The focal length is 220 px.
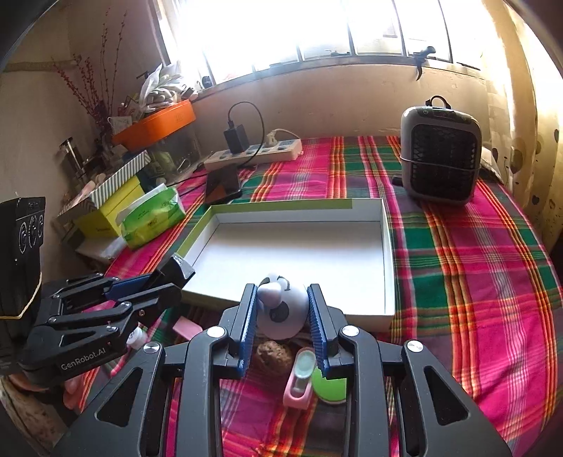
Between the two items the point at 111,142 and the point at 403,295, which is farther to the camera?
the point at 111,142

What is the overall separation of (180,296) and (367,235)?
20.8 cm

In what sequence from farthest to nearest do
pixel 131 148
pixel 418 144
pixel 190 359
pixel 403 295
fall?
pixel 131 148, pixel 418 144, pixel 403 295, pixel 190 359

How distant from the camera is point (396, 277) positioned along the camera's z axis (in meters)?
0.192

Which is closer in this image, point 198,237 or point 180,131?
point 198,237

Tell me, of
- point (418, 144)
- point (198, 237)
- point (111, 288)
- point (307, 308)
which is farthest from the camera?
point (198, 237)

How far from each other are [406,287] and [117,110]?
0.879m

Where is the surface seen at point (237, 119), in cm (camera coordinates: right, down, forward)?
(-13.1, -35.8, 58.6)

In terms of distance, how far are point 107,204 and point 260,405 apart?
0.502 metres

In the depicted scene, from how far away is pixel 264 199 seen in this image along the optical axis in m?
0.353

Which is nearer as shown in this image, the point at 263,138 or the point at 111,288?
the point at 111,288

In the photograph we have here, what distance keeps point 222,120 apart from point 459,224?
66.8cm

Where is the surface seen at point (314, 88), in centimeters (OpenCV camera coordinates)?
(9.0, -38.9, 46.8)

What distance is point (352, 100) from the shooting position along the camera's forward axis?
0.460 meters

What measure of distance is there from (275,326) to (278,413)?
95 mm

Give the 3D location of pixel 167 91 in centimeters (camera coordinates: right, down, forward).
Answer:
(-30.6, -39.3, 43.2)

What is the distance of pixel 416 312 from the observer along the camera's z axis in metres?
0.158

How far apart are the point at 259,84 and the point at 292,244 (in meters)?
0.502

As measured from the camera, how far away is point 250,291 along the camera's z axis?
10.9 centimetres

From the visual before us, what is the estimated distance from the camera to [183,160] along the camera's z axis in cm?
60.4

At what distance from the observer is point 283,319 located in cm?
10.5

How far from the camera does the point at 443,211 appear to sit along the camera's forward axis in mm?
236

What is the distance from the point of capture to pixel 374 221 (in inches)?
9.95
